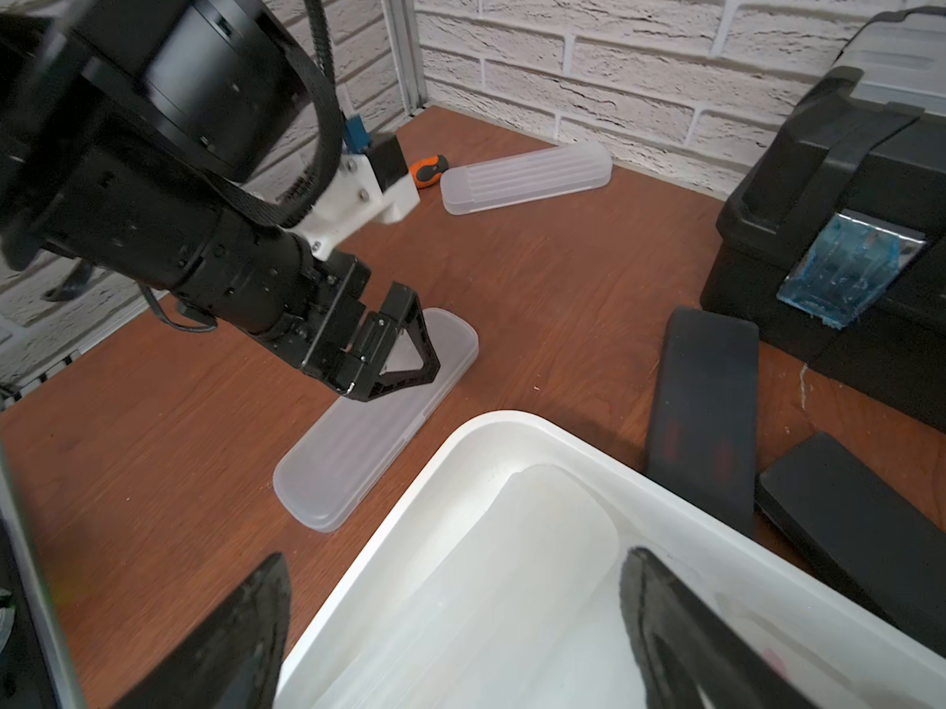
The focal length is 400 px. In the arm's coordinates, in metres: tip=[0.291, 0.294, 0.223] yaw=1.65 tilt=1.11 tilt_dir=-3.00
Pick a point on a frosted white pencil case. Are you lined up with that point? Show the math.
Frosted white pencil case: pixel (373, 423)
Where the gripper would land if lowered vertically: (495, 630)
Gap right in the picture ≈ -0.107 m
Gap up in the picture ≈ 0.148 m
Picture right, in the arm's axes = (cos(yaw), sin(yaw)) = (cos(1.65), sin(1.65)) = (-0.079, 0.997)
Picture up, in the arm's axes = (-sin(yaw), cos(yaw)) = (-0.997, -0.079)
Move = gap right * picture right + gap up * picture up = -0.107 * (-0.079, 0.997) + 0.148 * (-0.997, -0.079) = (-0.139, -0.118) m
Goal = tip + move = (0.291, 0.294) + (-0.139, -0.118) = (0.152, 0.176) m
Distance to move = sqrt((-0.139)^2 + (-0.118)^2) = 0.182 m
Lined up (within 0.02 m)? 0.182 >= 0.02, so no
